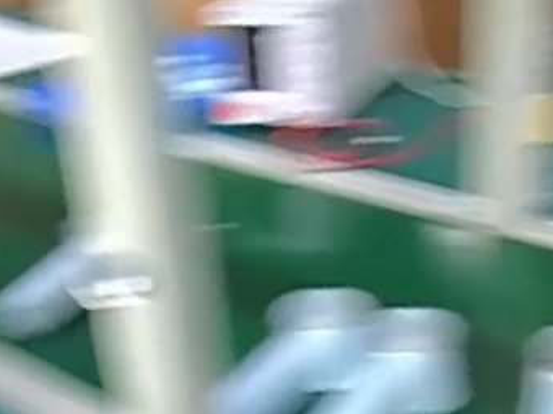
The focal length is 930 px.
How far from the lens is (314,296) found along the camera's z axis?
70.1 centimetres

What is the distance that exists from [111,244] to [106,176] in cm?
4.0

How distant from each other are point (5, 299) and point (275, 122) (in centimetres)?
49.8

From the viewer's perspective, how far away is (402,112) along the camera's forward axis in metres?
1.28

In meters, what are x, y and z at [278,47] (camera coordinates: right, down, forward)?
(0.003, -0.191, 1.133)

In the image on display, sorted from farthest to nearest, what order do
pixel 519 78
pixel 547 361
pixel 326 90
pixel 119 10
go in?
pixel 326 90 → pixel 519 78 → pixel 547 361 → pixel 119 10

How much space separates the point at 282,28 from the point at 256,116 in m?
0.12

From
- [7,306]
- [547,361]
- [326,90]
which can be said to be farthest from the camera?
[326,90]

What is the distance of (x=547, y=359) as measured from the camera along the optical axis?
2.035 feet

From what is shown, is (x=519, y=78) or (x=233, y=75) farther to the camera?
(x=233, y=75)

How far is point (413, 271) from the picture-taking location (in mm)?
1242

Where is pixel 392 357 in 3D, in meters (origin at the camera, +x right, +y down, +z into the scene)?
(0.080, 0.105, 0.640)

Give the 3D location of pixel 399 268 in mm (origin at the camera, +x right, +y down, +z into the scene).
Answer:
(163, 82, 1237)

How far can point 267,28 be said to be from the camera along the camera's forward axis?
1.13 metres

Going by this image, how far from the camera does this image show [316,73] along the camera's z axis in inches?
44.68

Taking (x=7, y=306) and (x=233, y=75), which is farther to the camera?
(x=233, y=75)

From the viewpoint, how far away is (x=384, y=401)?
2.048ft

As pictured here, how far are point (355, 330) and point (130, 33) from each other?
28.5 centimetres

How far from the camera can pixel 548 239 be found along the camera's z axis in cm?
87.8

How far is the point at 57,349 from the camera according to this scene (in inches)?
31.18

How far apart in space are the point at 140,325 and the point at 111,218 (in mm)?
69

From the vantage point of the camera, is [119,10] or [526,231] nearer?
[119,10]

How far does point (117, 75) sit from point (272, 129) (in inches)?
26.69
